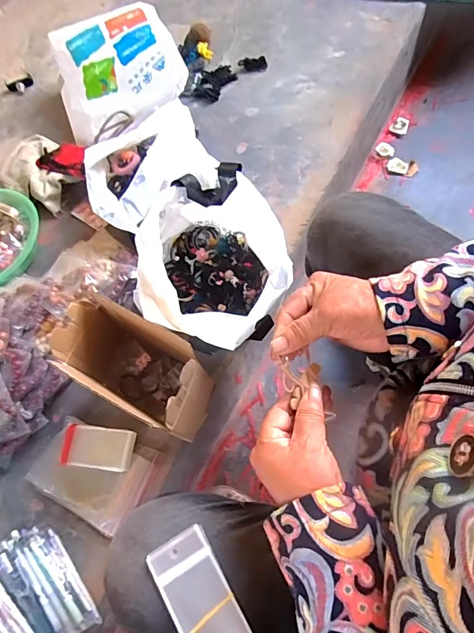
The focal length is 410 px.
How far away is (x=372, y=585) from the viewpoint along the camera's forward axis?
0.260 meters

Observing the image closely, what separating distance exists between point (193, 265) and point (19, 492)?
1.585 ft

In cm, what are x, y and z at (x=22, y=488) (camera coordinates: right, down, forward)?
(-35.7, 28.6, 68.3)

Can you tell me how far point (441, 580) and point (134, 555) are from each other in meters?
0.274

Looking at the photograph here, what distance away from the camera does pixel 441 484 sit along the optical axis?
21.9 centimetres

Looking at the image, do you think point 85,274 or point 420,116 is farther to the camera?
point 420,116

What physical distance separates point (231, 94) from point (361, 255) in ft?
2.301

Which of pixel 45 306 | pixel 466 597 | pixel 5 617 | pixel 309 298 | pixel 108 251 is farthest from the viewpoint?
pixel 108 251

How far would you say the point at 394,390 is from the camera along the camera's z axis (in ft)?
1.208

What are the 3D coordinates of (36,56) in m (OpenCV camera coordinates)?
(-0.570, -0.738, 1.180)

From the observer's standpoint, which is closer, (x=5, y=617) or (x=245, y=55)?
(x=5, y=617)

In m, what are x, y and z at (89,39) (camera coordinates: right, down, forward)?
(-0.328, -0.616, 0.921)

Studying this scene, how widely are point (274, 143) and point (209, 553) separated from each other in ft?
2.656

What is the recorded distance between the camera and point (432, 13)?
3.369 feet

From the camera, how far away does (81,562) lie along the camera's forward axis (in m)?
0.620

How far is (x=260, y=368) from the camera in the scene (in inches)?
34.67

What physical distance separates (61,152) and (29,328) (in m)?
0.464

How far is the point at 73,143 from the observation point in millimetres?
991

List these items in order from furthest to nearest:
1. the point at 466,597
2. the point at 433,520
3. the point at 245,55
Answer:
1. the point at 245,55
2. the point at 433,520
3. the point at 466,597

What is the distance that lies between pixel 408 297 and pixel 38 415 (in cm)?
63.1

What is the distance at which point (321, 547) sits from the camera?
273mm

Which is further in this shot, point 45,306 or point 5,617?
point 45,306

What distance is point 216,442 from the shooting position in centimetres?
85.2
